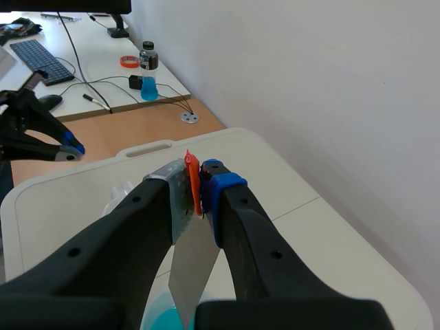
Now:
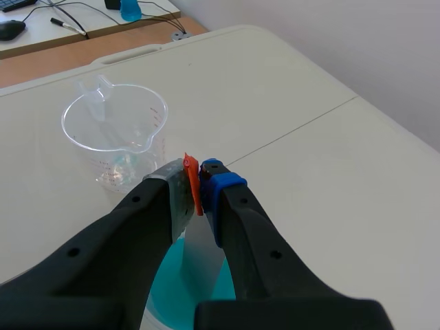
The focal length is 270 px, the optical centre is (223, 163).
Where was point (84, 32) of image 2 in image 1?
[108, 108]
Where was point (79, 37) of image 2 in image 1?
[104, 111]
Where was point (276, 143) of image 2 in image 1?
hidden
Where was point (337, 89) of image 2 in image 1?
[305, 189]
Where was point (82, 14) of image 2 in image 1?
[109, 91]
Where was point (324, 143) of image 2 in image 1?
[289, 236]
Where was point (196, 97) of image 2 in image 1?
hidden
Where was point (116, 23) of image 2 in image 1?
[136, 101]
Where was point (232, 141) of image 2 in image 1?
hidden
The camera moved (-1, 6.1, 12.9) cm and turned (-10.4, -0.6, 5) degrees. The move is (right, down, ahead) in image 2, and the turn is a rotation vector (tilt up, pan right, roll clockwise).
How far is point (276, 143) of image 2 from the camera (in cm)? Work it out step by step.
Same point in image 1: hidden, so can't triangulate
Estimated depth: about 36.8 cm
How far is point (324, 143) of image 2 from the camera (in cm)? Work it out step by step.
Same point in image 1: (289, 236)
Lens distortion: small
Without the rotation = (289, 236) rotated by (10.4, 0.6, -5) degrees = (294, 180)
Parallax in y = 180 - 143 = 37 px
Pixels from centre = 180 - 163 = 17 px
Depth = (focal length * move down - pixels from centre * move ahead) / parallax = (270 * 6.1 - 17 * 12.9) / 37 = (1647 - 219.3) / 37 = 1427.7 / 37 = 38.6 cm
